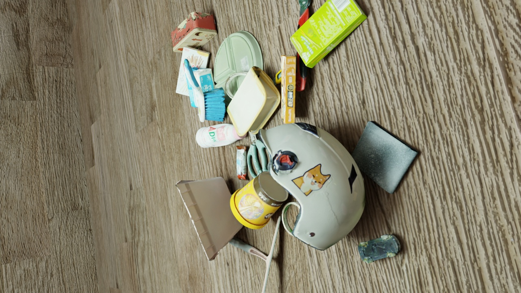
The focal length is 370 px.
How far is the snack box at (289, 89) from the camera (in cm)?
87.9
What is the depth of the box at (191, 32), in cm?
121.2
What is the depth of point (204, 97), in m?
1.001
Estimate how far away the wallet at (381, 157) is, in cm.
72.9
